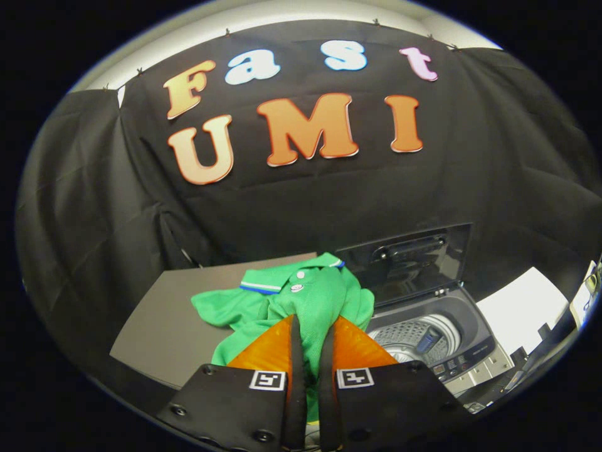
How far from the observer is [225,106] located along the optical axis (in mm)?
703

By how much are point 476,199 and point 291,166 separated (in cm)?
100.1

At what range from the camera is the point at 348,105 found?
70.2 centimetres

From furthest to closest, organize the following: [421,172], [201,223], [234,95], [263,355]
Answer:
1. [201,223]
2. [421,172]
3. [234,95]
4. [263,355]

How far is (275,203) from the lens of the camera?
36.70 inches

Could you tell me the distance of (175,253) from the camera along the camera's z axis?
104.0 cm

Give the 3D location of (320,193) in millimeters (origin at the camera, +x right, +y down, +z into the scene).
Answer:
(86, -168, 898)

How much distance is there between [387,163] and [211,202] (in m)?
0.857

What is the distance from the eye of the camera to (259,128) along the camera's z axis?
0.757 meters

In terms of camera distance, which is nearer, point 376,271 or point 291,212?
point 376,271

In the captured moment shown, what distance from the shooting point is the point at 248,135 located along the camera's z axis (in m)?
0.772

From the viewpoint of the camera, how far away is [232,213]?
3.196ft

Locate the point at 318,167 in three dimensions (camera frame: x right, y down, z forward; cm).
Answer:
(7.1, -28.4, 84.4)

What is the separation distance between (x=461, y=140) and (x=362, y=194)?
655 mm

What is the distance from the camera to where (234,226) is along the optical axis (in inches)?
40.38

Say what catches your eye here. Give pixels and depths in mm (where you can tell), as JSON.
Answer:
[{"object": "grey table", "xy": [168, 326], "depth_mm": 280}, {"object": "top-loading washing machine", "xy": [457, 326], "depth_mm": 403}, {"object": "green polo shirt", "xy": [306, 295]}]

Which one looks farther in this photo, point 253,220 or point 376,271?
point 253,220

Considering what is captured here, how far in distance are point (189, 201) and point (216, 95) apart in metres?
0.618
